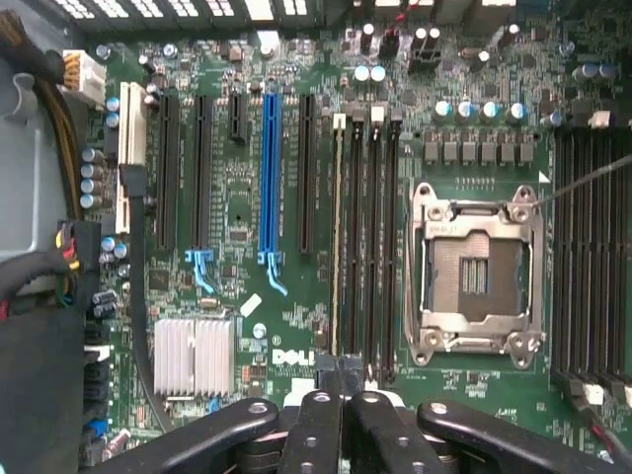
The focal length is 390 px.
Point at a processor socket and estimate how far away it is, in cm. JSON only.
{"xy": [477, 254], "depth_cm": 21.6}
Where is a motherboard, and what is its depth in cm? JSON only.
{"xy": [352, 177], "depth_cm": 22.2}
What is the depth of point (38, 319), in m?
0.178
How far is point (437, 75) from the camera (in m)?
0.222
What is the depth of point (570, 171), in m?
0.214
